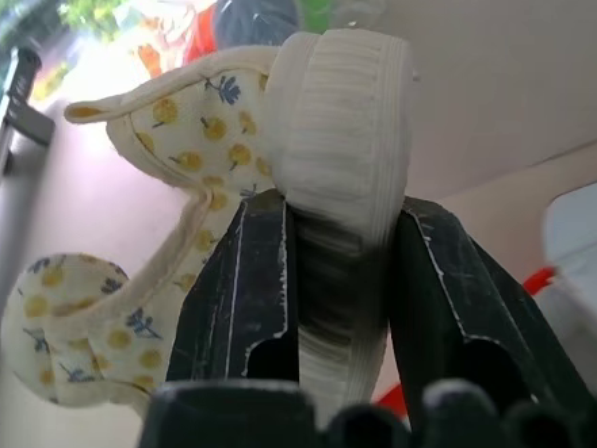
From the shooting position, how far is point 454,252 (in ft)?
0.237

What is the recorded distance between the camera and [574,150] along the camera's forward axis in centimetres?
30.0

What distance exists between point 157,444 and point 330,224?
0.040m

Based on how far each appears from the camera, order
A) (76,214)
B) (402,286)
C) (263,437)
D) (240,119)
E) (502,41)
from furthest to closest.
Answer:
(76,214)
(502,41)
(240,119)
(402,286)
(263,437)

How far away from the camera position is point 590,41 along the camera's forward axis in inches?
12.72

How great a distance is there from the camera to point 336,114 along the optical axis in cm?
8.3

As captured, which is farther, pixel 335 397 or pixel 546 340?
pixel 335 397

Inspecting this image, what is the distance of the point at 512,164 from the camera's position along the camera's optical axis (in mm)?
317

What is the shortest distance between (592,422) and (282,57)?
0.069 meters

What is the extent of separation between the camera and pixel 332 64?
0.292 feet

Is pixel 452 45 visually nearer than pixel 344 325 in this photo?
No

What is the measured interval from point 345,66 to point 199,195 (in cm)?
7.6

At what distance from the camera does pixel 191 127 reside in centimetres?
14.1

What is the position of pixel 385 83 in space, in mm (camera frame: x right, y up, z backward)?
(14, 23, -86)

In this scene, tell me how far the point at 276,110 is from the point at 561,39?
320 millimetres

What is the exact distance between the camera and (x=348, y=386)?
97mm

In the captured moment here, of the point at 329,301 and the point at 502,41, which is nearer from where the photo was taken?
the point at 329,301

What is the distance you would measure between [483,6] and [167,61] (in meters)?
0.260

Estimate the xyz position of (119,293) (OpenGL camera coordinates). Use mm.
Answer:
(-55, -21, -166)

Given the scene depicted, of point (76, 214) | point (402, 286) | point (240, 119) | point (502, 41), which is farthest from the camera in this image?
point (76, 214)

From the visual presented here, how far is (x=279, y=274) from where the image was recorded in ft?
0.224

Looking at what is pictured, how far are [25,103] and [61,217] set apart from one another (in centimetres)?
20.0

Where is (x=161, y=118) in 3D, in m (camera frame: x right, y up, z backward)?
(-0.036, 0.028, -0.140)
